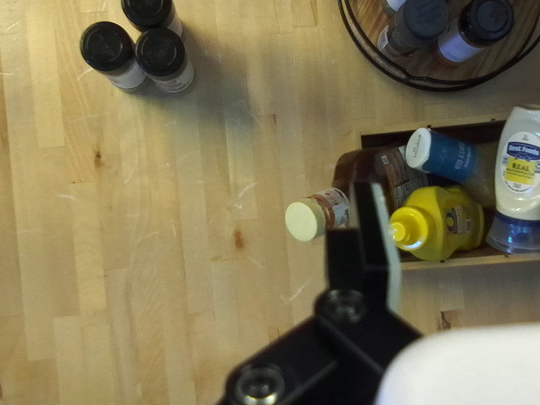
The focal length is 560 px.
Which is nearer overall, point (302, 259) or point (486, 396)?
point (486, 396)

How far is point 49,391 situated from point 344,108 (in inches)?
17.42

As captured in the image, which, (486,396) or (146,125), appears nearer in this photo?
(486,396)

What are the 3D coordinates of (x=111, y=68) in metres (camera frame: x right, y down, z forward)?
(-0.140, -0.120, 0.511)

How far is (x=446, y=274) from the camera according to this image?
0.629 meters

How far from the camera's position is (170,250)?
62.1cm

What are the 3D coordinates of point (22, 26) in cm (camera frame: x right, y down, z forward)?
(-26.1, -18.7, 61.3)

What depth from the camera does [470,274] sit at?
63.0 cm

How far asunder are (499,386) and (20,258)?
0.614 metres

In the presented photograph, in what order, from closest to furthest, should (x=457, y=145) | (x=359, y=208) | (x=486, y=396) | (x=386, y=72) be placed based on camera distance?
(x=486, y=396), (x=359, y=208), (x=457, y=145), (x=386, y=72)

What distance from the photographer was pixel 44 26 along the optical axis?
0.613m

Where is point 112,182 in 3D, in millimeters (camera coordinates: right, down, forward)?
(-169, -22, 618)

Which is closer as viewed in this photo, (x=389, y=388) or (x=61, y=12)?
(x=389, y=388)

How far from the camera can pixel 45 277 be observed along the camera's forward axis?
617 millimetres

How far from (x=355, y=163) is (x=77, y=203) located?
305 mm

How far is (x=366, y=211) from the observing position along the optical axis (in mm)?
147

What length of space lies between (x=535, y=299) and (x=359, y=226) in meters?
0.581

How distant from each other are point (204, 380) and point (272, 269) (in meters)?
0.142

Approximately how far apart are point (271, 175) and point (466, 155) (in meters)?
0.209

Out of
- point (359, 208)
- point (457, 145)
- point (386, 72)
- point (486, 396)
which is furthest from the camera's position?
point (386, 72)

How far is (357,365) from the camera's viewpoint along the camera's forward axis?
10.5 cm

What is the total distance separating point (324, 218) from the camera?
0.459 m

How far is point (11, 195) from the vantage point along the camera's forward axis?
0.615 meters
